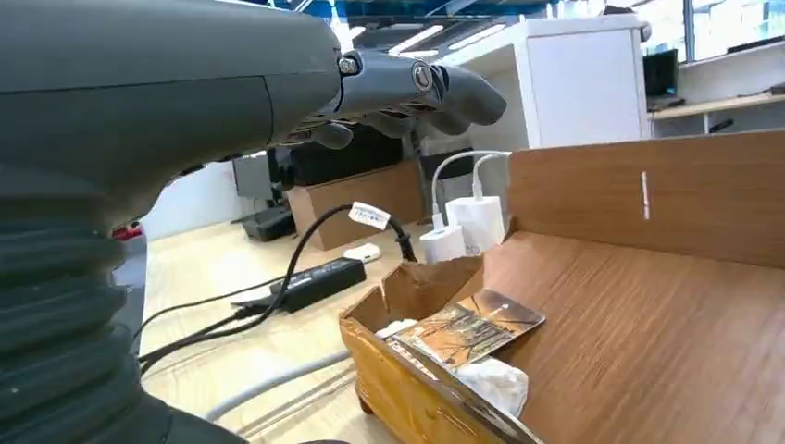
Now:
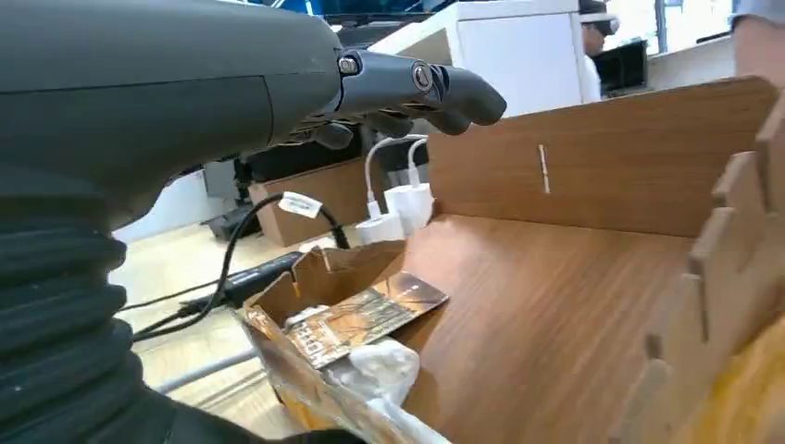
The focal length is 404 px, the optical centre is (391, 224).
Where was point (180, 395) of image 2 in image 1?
[258, 400]
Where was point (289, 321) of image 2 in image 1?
[380, 334]
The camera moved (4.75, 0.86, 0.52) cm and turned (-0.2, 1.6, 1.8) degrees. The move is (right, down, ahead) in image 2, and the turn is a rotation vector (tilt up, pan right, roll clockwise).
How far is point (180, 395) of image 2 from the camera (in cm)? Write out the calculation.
In image 1: (258, 400)
Lens distortion: small
Corrected for the turn = (258, 400) rotated by (0.2, -1.6, -1.8) degrees = (251, 404)
Shift in x = 251 - 180 = 71 px
Pixels from centre = 251 - 391 = -140 px
Depth = (focal length * move right - pixels from centre * move ahead) / shift = (404 * 4.75 - (-140) * 0.52) / 71 = (1919 - (-72.8)) / 71 = 1991.8 / 71 = 28.1 cm
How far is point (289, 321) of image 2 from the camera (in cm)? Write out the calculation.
In image 1: (380, 334)
Lens distortion: small
Corrected for the turn = (380, 334) rotated by (0.2, -1.6, -1.8) degrees = (372, 333)
Shift in x = 372 - 289 = 83 px
Pixels from centre = 372 - 391 = -19 px
Depth = (focal length * move right - pixels from centre * move ahead) / shift = (404 * 4.75 - (-19) * 0.52) / 83 = (1919 - (-9.88)) / 83 = 1928.88 / 83 = 23.2 cm
